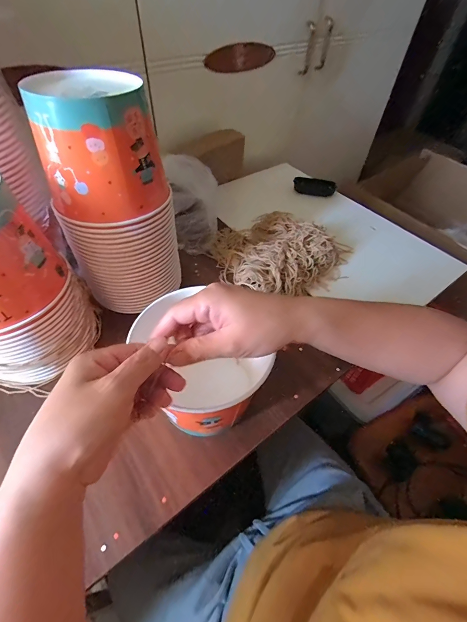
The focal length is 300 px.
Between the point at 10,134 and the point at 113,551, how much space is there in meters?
0.526

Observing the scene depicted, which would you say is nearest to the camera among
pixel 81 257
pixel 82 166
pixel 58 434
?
pixel 58 434

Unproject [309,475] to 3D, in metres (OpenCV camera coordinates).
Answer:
(0.146, 0.315, 0.566)

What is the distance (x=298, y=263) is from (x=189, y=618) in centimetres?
57.3

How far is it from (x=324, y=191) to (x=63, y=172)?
67.4cm

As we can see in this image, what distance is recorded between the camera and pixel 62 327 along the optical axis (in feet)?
1.347

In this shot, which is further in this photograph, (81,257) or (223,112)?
(223,112)

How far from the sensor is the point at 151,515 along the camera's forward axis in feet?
1.120

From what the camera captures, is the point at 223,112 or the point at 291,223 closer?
the point at 291,223

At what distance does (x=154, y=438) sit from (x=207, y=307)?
0.240 meters

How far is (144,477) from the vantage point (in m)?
0.365

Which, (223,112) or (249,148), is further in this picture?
(249,148)

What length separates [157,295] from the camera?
544 millimetres

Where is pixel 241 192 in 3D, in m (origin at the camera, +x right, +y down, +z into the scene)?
(0.021, -0.329, 0.821)

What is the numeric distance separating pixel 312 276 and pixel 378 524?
395 millimetres

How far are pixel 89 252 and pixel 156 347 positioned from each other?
307 millimetres

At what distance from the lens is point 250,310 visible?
0.787 ft

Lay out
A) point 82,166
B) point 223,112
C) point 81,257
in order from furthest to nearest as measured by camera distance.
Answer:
point 223,112 → point 81,257 → point 82,166

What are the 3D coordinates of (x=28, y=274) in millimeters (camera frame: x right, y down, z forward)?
(-239, -42, 345)

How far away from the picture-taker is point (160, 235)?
46.7 cm

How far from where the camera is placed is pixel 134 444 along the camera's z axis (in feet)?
1.262

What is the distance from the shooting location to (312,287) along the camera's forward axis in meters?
0.581

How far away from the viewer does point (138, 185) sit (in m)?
0.373
